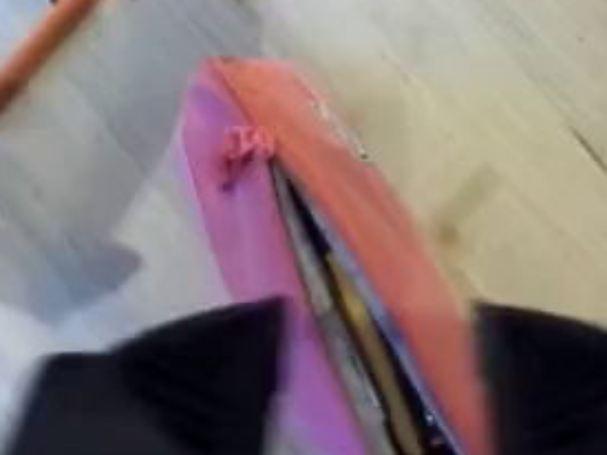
(1) How far off is the spot at pixel (424,173) from the spot at pixel (193,219), in centimetres?
Solution: Just about 11.9 cm.
(2) Estimate how far from the lens the orange pen at (38,47) is. Give it in centimetres.
Solution: Its depth is about 42.0 cm.
(3) What is the distance between the camera and the spot at pixel (497,60), in centimetres?
Solution: Somewhere near 41.0 cm.
(4) What's the distance to the spot at pixel (398,102) from the camera position, in centimetres?
Solution: The spot at pixel (398,102) sits about 41.1 cm away.
(5) Find the real distance, not the image one, between the spot at pixel (155,3) and the orange pen at (38,47). Give it in centimetres.
Solution: It comes to 6.2 cm.
